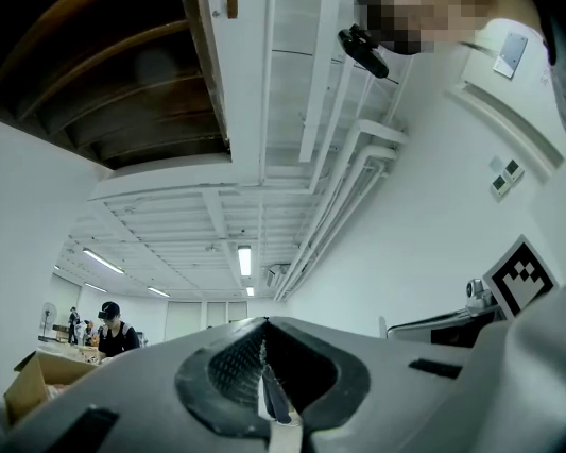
Query: Could you estimate how far the spot at pixel column 216, row 155 is from the camera in metres?
Result: Roughly 1.26 meters.
Query: How far off is the spot at pixel column 212, row 314 from whoever took this picture in metres?
Result: Roughly 3.97 meters.
Query: What depth does the camera see the spot at pixel column 384, row 245 at in metres?
Result: Roughly 1.44 meters.
Query: What is the distance between the camera and the spot at pixel column 338, row 285 in metres?
Result: Roughly 2.28 meters.
Query: Is it the case that the spot at pixel column 328, row 252 is closer to the camera than the spot at pixel column 384, row 224? Yes or no?
Result: No.
Query: I need the actual distance from the spot at pixel column 338, row 285 to the spot at pixel column 216, row 155, not the on-screen one. In metres, please.
Result: Roughly 2.29 meters.
Query: Where along the depth axis is the spot at pixel column 257, row 306, counting from the camera in metres?
Result: Roughly 4.32 meters.
